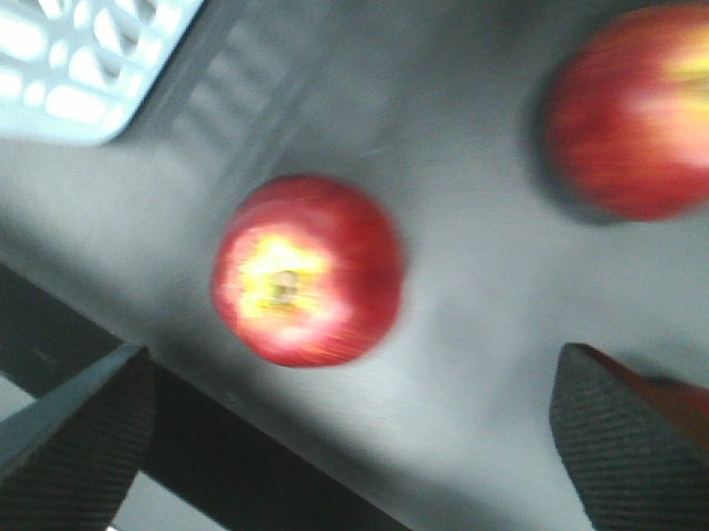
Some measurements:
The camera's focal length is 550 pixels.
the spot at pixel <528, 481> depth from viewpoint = 0.246 m
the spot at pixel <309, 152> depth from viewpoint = 0.253 m
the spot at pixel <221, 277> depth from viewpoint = 0.209 m
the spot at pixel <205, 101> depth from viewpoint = 0.258 m
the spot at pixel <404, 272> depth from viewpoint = 0.251 m
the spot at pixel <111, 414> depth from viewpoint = 0.101 m
